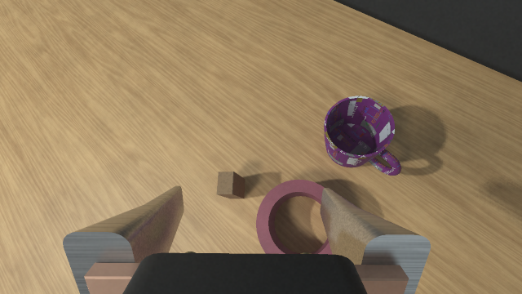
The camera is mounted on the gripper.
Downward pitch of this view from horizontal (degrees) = 68
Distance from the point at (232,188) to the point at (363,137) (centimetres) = 19.9
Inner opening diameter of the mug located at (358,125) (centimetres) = 7.3
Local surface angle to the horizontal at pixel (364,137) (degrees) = 0
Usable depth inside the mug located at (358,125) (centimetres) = 6.8
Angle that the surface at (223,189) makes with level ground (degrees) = 0
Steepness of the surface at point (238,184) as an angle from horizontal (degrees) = 90
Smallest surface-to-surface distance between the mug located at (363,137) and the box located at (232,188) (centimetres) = 12.6
